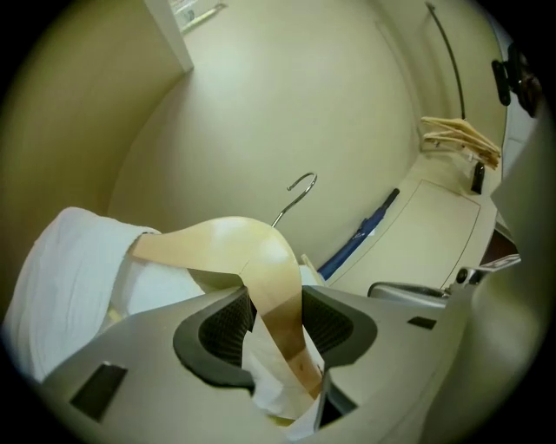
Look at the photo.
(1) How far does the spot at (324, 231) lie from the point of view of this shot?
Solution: 0.538m
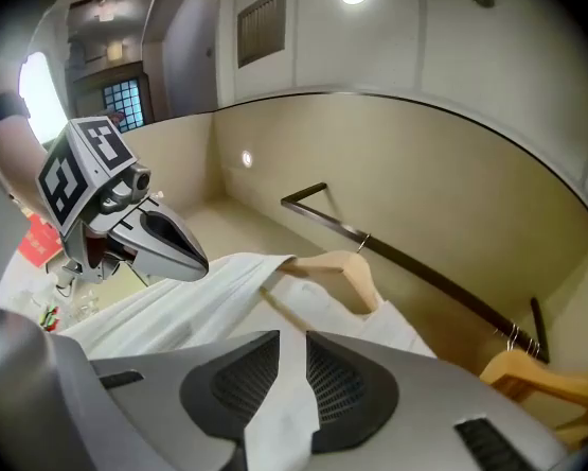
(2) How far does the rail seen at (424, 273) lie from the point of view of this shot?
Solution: 0.246m
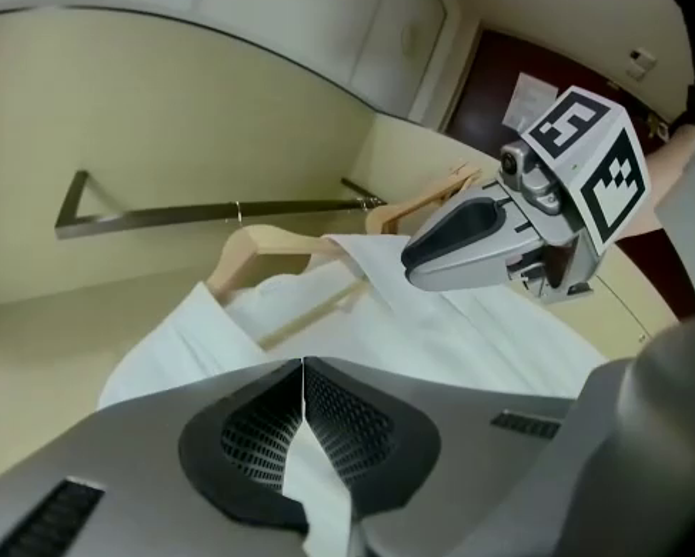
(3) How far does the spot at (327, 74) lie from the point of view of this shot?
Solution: 0.567m
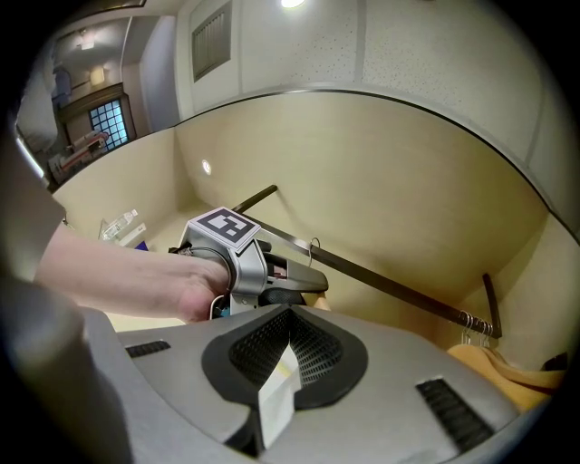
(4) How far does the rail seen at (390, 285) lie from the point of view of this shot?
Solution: 0.211m
